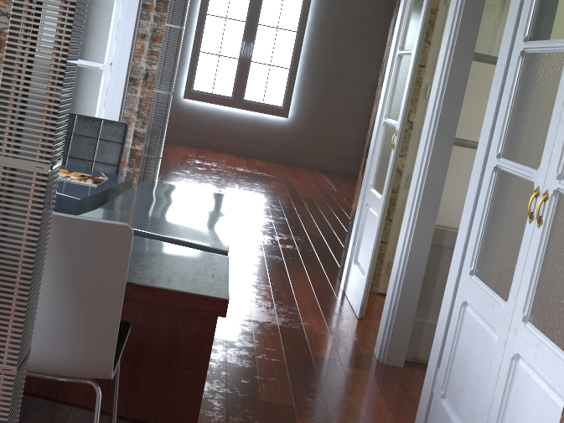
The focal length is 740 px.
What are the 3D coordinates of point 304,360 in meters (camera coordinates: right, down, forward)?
(0.11, 0.72, 3.67)

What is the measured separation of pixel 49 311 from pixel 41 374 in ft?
0.83

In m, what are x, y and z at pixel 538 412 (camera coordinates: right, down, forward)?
(0.73, 0.57, 2.20)

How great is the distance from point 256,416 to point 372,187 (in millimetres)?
2110

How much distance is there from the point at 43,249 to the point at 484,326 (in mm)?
1726

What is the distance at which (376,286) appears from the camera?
5116 millimetres

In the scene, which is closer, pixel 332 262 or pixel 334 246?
pixel 332 262

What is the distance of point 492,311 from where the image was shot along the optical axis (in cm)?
259

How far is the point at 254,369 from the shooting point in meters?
3.43

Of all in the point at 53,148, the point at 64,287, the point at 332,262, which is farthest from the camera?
the point at 332,262

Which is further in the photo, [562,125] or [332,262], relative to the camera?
[332,262]

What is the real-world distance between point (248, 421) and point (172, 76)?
2.23 metres

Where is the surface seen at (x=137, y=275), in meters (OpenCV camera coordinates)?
(-0.44, 0.19, 2.25)

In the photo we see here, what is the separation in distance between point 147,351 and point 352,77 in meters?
8.81

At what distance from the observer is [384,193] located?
171 inches

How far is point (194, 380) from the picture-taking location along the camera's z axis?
8.87ft

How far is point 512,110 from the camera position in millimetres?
2730

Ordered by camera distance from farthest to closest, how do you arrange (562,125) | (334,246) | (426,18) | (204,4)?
1. (204,4)
2. (334,246)
3. (426,18)
4. (562,125)

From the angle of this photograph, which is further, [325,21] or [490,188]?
[325,21]

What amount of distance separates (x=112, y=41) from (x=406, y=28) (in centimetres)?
180

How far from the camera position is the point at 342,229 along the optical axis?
23.1 ft

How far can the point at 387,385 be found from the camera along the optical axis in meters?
3.58

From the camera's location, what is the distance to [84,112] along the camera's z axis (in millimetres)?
4759
